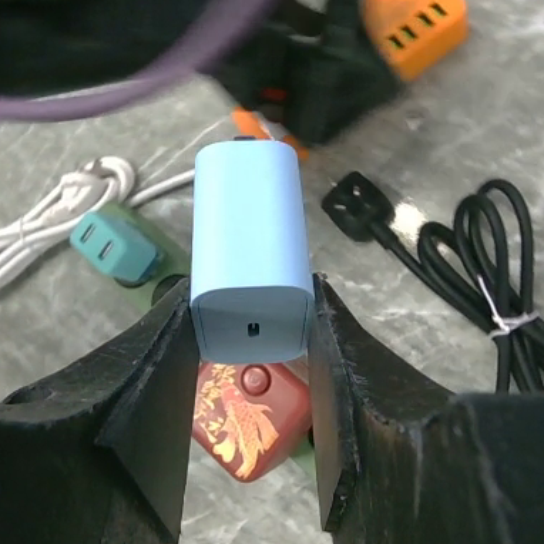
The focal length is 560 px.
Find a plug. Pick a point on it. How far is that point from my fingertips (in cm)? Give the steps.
Where the fingertips would meet: pixel (253, 292), depth ≈ 14.9 cm
Plug: pixel (356, 205), depth ≈ 34.7 cm
Ahead = object depth − fingertip depth = 34.7 − 14.9 = 19.8 cm
Right of the fingertips ≈ 5.6 cm
Down from the fingertips ≈ -2.9 cm
Straight-line distance = √(ahead² + right² + down²) = √(19.8² + 5.6² + (-2.9)²) = 20.8 cm
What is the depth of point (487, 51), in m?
0.357
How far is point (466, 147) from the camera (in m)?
0.351
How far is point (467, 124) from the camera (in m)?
0.353
